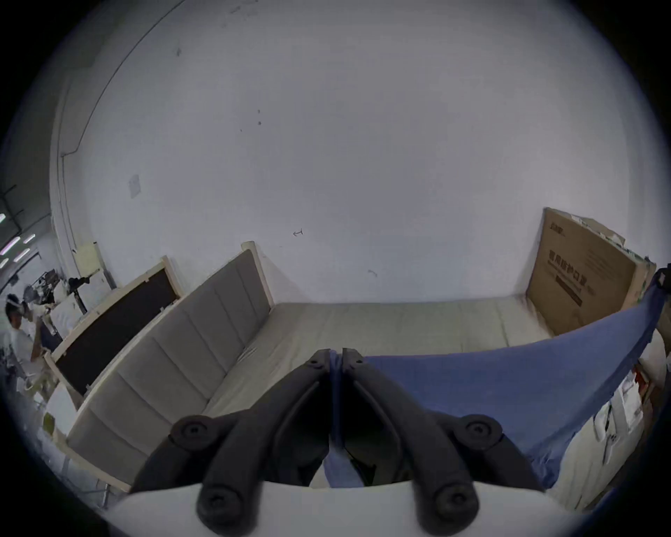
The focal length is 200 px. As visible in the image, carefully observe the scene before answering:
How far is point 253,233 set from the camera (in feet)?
3.134

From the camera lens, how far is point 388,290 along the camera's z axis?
3.162 feet

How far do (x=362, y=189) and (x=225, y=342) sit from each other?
33.15 inches

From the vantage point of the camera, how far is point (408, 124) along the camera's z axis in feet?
1.960

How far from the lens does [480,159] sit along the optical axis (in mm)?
588

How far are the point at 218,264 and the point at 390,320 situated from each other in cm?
104.0

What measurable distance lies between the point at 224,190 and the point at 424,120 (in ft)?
3.181

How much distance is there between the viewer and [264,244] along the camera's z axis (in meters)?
0.976

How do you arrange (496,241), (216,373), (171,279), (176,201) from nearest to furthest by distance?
1. (216,373)
2. (496,241)
3. (176,201)
4. (171,279)

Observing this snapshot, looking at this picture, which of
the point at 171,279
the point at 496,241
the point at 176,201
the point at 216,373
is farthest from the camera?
the point at 171,279

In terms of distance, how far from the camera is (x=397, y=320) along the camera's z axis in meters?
0.860

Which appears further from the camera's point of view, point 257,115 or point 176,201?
point 176,201

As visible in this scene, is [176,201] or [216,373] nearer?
[216,373]

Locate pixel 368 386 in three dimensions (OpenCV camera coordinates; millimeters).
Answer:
(13, 48, 72)

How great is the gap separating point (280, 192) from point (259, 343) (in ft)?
2.285

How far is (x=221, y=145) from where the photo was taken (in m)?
0.753

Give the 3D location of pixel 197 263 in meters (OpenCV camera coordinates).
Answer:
(-0.938, -0.043, 1.142)

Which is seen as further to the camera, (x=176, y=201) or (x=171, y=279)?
(x=171, y=279)

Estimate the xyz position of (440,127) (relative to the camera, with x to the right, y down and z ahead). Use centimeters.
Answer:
(40.5, -55.0, 57.1)

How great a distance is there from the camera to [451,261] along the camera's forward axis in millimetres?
828

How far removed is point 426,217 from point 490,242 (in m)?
0.352

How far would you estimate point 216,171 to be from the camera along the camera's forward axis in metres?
0.822

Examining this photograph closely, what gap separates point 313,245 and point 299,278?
21.1 centimetres
